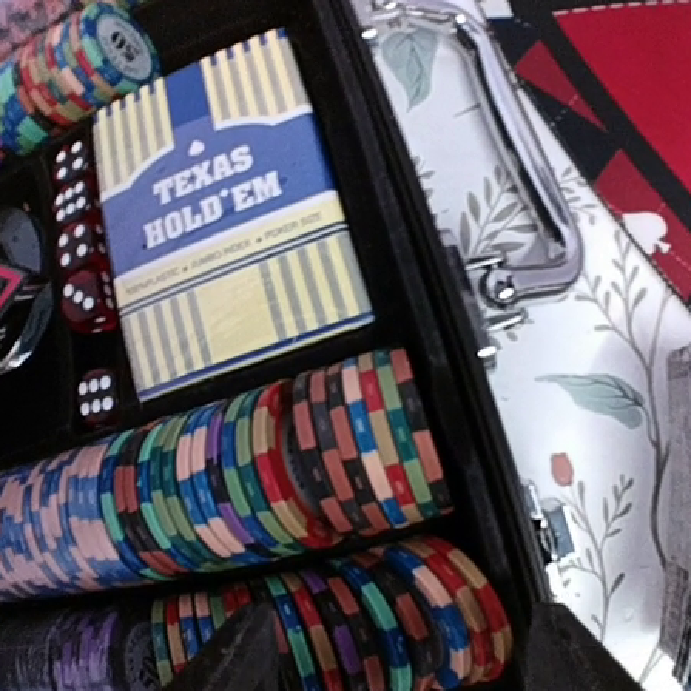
how much distance between gripper fingers and the black case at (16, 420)
Roughly is fine.
6 inches
